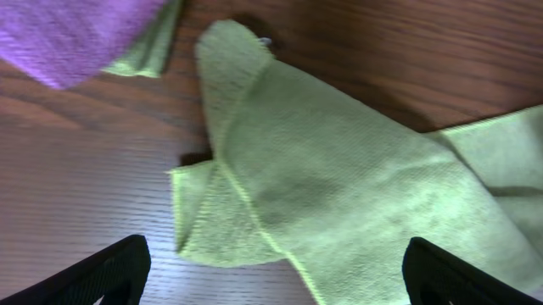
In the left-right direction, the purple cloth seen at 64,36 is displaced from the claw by 3.2 inches to the left.
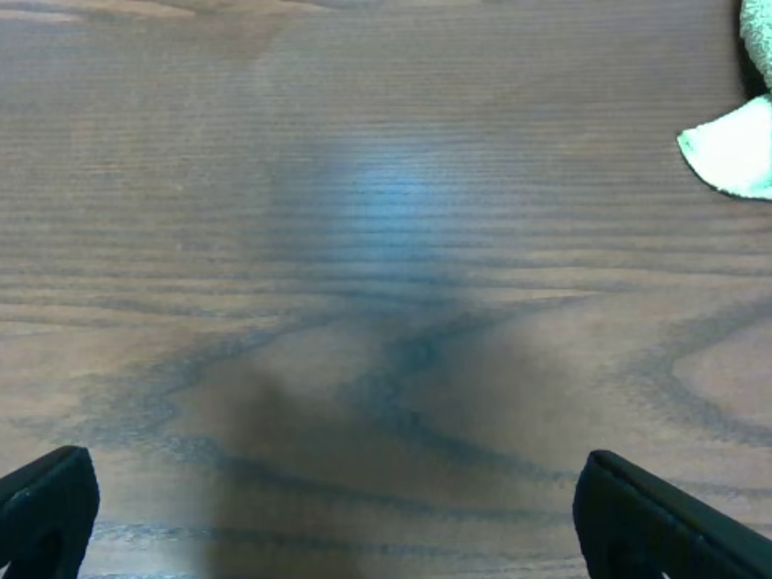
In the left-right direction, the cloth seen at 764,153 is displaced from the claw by 8.1 inches to the right.
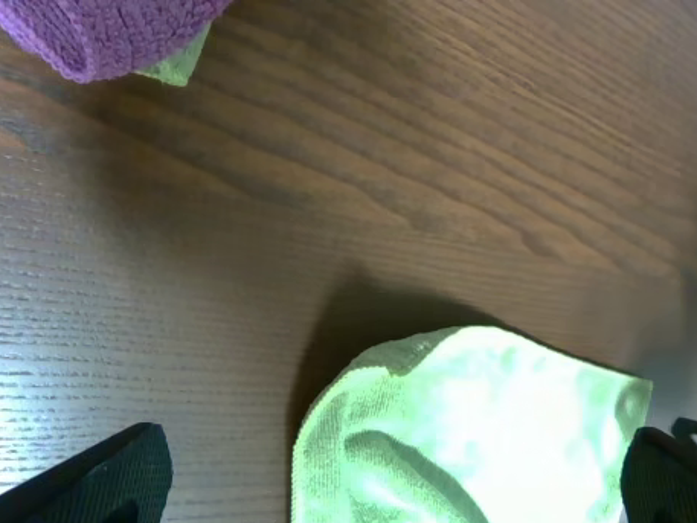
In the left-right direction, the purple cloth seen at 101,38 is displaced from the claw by 2.8 inches to the left.
